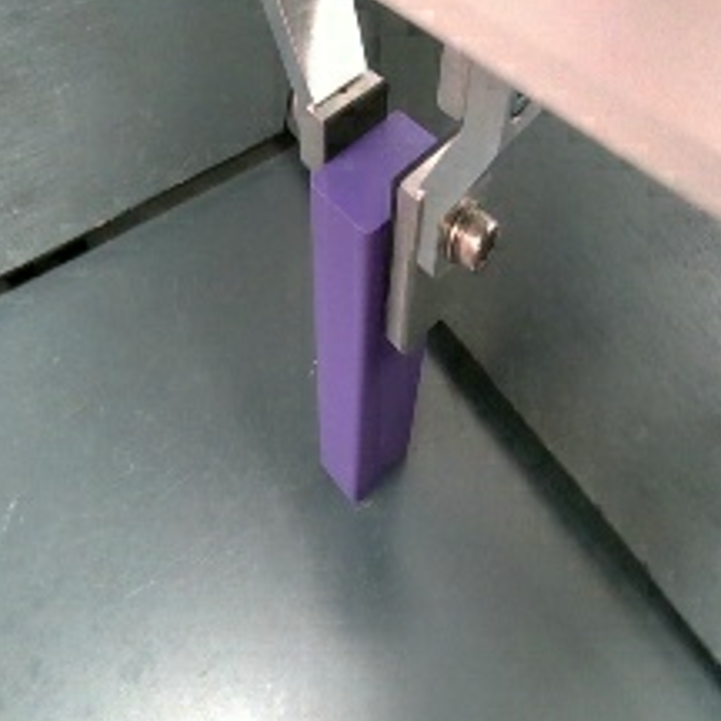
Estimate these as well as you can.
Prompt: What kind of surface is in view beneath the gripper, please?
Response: A smooth, dark grey surface

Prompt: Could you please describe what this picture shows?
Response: A metal gripper is holding a tall purple rectangular block upright near the corner of some dark grey panels.

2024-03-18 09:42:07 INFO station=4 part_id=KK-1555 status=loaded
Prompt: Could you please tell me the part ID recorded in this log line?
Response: KK-1555

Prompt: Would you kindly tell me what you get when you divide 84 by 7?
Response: Dividing 84 by 7 gives 12.

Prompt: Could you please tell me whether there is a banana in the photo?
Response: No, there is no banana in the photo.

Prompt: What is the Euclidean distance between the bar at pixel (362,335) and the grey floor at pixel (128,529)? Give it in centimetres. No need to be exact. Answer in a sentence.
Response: Measured in 3D, the distance from the bar at pixel (362,335) to the grey floor at pixel (128,529) is 11 cm.

